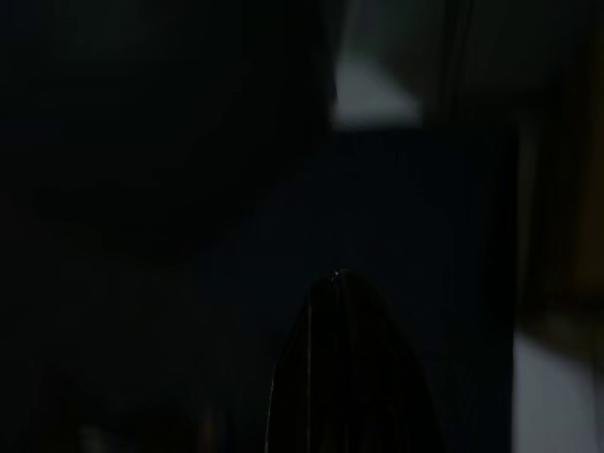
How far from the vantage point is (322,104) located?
3.302 feet

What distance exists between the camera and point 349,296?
8.8 cm

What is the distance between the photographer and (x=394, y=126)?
0.92 metres

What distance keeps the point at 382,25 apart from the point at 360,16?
61 millimetres

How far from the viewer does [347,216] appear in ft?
2.86

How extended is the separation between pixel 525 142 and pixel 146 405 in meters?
1.03

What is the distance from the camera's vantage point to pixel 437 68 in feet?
2.98

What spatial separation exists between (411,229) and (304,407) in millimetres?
817

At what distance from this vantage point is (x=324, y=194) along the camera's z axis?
90.4 cm

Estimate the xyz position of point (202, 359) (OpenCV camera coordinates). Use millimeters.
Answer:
(-219, 306, 843)

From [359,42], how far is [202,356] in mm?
837

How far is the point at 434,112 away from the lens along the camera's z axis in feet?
2.98

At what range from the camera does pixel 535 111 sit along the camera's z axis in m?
0.87

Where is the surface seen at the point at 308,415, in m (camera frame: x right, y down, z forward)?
(0.001, 0.035, 0.067)

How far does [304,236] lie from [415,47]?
1.784ft

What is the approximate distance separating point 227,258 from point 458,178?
0.56 metres

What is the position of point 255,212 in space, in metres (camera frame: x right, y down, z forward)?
(-0.113, -0.021, 0.938)

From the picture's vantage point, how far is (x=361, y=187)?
0.89 metres
